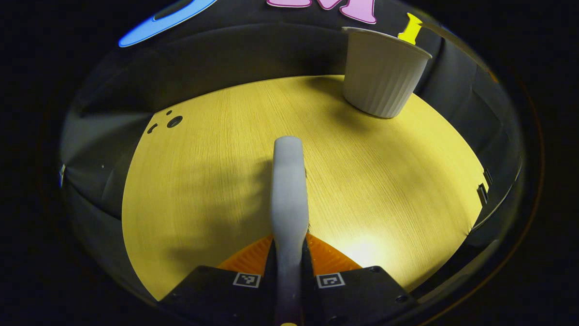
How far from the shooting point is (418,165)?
224mm

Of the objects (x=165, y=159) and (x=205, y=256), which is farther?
(x=165, y=159)

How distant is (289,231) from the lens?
0.11 metres

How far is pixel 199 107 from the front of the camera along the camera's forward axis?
332 mm

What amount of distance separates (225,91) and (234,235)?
40.7cm

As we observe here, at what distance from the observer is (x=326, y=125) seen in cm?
27.8

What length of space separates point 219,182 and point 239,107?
20.6 centimetres

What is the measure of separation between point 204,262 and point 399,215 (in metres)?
0.29

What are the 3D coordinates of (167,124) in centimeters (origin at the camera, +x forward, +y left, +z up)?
(30.1, 31.7, 11.6)

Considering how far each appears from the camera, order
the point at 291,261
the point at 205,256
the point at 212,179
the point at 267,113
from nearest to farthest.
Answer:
the point at 291,261
the point at 205,256
the point at 212,179
the point at 267,113

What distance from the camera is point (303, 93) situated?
0.35 m

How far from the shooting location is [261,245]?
0.381 ft

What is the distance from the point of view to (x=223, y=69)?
314 millimetres

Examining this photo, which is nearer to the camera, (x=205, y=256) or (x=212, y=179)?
(x=205, y=256)

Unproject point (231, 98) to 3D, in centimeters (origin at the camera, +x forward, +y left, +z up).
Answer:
(34.5, 14.7, 18.8)

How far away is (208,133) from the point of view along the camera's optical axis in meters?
0.27

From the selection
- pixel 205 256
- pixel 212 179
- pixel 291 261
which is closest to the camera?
pixel 291 261

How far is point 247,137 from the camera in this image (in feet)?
0.86

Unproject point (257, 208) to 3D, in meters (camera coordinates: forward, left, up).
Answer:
(0.191, 0.041, -0.067)

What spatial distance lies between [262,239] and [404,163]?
10.60 inches

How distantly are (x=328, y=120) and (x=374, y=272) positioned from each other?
11.19 inches

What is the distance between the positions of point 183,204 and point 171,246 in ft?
0.27
